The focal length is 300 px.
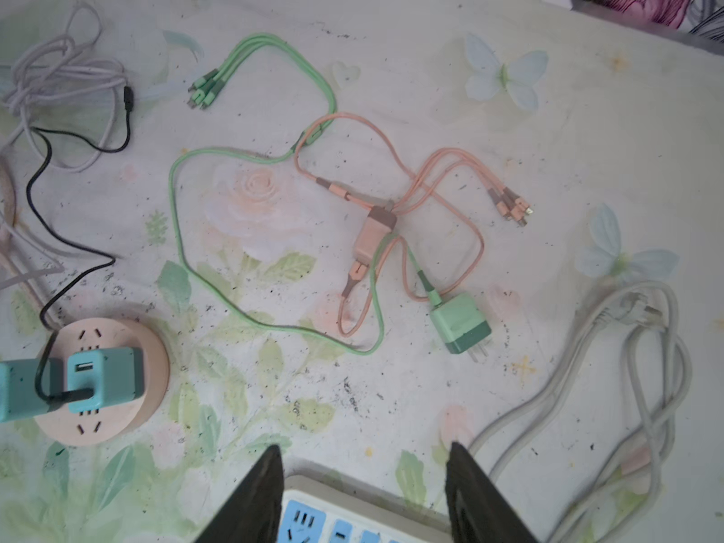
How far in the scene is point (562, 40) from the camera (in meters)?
0.386

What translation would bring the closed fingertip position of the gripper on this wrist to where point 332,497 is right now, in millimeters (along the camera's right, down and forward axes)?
(-26, 131, 166)

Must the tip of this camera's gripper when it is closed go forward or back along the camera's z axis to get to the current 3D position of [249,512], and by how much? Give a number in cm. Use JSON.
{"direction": "back", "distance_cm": 2.8}

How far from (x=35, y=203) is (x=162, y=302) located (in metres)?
0.165

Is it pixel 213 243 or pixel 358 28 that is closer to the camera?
pixel 213 243

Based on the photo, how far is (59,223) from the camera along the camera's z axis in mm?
312

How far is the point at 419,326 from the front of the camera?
307 millimetres

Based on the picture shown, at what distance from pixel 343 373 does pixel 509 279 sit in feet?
0.644

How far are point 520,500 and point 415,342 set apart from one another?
17.0 cm

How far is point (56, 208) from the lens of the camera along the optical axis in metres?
0.315

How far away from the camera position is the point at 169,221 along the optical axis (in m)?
0.317

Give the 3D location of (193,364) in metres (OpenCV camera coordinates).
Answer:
(-0.163, 0.084, 0.291)

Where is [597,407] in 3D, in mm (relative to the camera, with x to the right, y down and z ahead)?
(238, 128, 299)

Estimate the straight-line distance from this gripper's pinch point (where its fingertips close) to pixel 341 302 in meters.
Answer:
0.215

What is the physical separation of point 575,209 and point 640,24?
11.12 inches

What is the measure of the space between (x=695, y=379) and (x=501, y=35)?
41.9cm

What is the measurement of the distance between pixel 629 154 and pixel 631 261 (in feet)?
0.400

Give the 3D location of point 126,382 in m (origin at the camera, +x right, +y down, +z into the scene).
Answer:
(-0.187, 0.082, 0.237)

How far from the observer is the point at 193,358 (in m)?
0.292

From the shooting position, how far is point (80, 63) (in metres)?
0.349

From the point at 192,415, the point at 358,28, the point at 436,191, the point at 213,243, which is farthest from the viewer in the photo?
the point at 358,28

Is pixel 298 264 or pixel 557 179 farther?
pixel 557 179

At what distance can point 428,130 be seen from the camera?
35.2 cm

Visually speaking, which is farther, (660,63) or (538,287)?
(660,63)

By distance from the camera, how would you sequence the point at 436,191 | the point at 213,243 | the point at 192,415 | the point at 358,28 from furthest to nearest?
1. the point at 358,28
2. the point at 436,191
3. the point at 213,243
4. the point at 192,415

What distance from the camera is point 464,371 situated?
0.986 ft

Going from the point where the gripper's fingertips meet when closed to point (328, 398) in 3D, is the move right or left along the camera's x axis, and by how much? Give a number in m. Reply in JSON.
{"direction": "left", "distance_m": 0.032}
